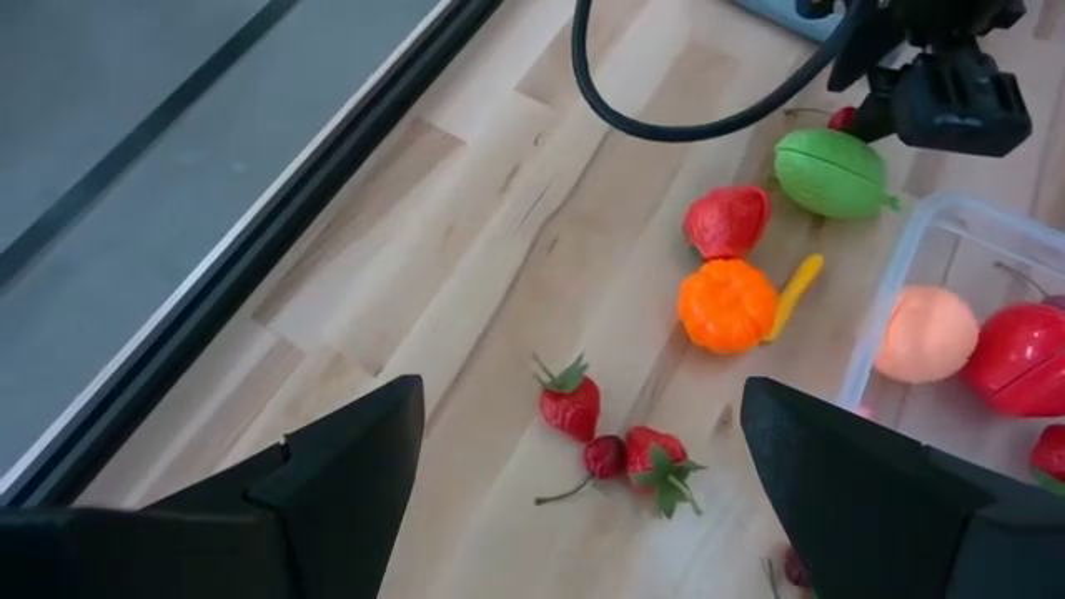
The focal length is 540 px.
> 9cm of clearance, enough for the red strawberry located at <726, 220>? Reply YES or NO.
YES
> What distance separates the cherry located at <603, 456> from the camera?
27.4cm
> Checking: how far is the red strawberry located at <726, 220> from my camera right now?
30.0cm
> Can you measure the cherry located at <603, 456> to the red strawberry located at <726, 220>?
14.6cm
